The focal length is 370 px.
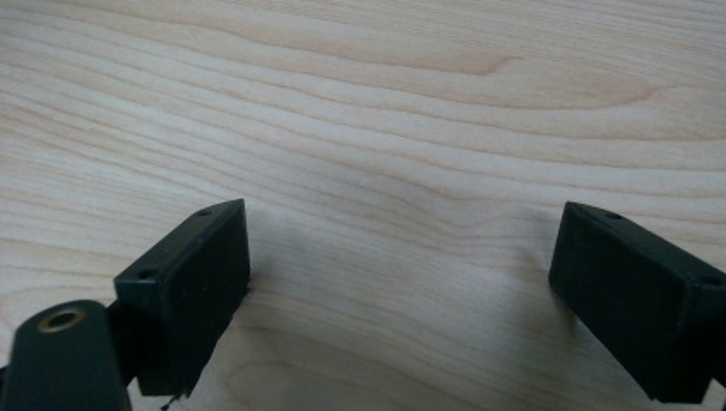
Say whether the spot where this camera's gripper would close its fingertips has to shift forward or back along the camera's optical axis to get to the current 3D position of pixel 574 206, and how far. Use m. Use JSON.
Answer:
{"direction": "back", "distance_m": 0.030}

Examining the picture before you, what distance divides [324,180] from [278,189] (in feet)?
0.048

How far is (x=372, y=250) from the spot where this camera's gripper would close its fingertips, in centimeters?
1.1

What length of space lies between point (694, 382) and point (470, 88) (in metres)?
0.103

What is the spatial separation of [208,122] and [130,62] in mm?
46

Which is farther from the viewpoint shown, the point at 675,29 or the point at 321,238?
the point at 675,29

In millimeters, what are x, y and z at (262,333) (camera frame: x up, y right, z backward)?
(-34, -26, -97)

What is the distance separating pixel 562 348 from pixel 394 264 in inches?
1.88

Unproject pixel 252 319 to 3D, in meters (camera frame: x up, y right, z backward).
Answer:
(-0.030, -0.029, -0.099)

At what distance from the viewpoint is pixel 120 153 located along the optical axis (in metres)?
0.123

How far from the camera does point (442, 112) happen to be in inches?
5.06

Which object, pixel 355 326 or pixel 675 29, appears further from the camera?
pixel 675 29

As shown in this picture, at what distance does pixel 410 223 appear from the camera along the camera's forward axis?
110 millimetres

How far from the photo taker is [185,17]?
0.499 ft

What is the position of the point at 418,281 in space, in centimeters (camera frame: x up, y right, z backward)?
(-2.1, 1.5, -10.3)

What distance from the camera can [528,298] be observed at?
100mm

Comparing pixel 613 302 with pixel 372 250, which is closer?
pixel 613 302

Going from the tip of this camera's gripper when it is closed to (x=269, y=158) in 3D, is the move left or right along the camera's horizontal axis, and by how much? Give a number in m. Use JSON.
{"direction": "left", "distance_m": 0.039}

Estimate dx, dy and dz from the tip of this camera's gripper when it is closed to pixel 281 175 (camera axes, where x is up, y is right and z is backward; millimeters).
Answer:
(16, -34, -6)

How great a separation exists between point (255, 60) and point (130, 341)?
0.111 m

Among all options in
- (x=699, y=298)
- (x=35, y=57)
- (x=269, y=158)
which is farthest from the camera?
(x=35, y=57)

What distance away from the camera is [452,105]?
0.426ft

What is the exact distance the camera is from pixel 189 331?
6.5 centimetres

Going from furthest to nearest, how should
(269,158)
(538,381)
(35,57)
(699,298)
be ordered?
(35,57), (269,158), (538,381), (699,298)

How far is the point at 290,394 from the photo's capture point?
0.091 m

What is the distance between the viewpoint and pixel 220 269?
7.6cm

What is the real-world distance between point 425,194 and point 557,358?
0.183ft
